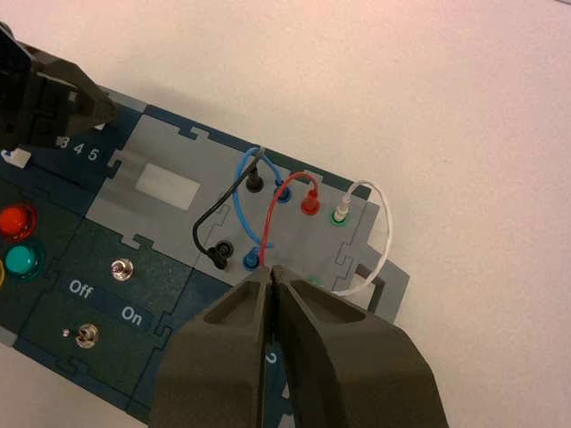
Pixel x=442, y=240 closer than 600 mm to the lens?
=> Yes.
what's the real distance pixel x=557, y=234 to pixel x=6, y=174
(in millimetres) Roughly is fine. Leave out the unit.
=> 500
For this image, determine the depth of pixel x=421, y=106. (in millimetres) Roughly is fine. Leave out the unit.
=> 417
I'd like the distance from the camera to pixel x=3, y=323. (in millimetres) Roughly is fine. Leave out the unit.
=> 267
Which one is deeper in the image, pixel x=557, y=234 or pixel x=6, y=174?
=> pixel x=557, y=234
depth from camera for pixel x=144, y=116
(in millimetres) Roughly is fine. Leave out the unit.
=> 313
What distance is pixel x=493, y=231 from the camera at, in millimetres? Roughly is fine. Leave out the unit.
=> 381
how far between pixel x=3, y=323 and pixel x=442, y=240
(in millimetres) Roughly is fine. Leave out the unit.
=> 383
